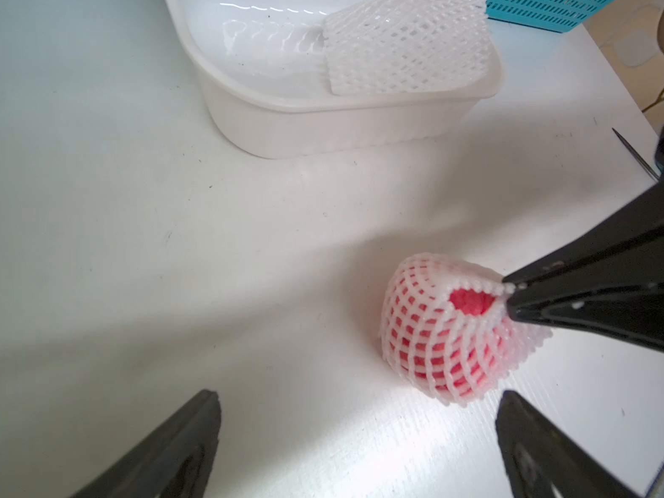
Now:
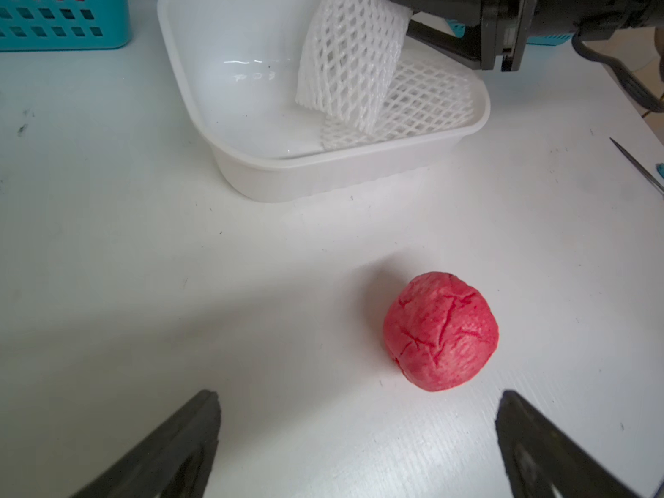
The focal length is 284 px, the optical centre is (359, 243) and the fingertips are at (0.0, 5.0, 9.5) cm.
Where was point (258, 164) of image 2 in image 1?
[258, 98]
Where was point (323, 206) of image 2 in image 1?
[324, 167]
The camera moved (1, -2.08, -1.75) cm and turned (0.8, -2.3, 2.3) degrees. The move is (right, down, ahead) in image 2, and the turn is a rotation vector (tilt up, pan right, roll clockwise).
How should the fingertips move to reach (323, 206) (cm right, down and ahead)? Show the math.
In image 1: (324, 167)
Lens distortion: small, but non-square pixels can throw off triangulation
Estimated depth ~ 23.5 cm
Right of the camera ~ -3.0 cm
Down from the camera ~ -2.9 cm
From the fingertips = (right, down, depth) - fingertips = (-3.0, -2.9, 23.5) - (0.0, 5.0, 9.5) = (-3.0, -7.9, 14.0) cm
Between the fingers? no
